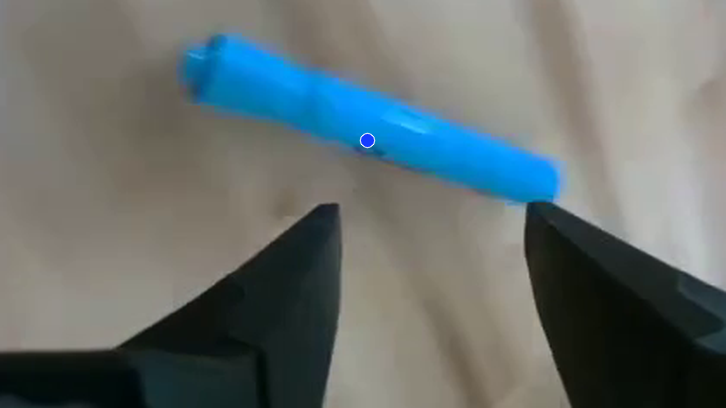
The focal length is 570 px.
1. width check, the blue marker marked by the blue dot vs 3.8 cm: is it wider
Nope
